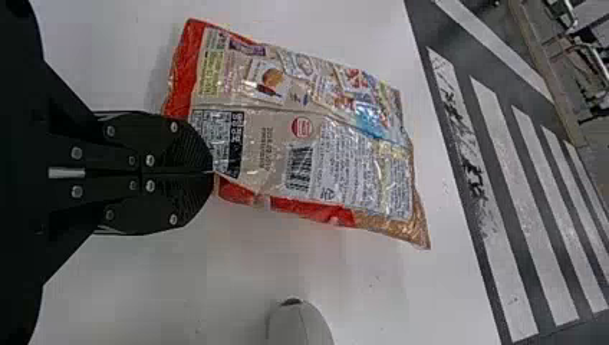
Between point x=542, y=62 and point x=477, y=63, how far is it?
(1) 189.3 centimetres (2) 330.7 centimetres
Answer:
(2) 330.7 centimetres
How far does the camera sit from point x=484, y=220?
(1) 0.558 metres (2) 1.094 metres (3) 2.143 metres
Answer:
(3) 2.143 metres
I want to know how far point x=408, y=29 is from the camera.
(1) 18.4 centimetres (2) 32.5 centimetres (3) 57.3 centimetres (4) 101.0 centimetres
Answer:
(3) 57.3 centimetres
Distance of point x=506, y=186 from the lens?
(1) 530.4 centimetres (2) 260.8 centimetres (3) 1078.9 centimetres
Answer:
(2) 260.8 centimetres
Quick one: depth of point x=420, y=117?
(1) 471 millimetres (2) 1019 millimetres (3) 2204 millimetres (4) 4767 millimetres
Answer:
(1) 471 millimetres
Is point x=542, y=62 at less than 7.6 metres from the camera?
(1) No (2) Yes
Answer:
(2) Yes
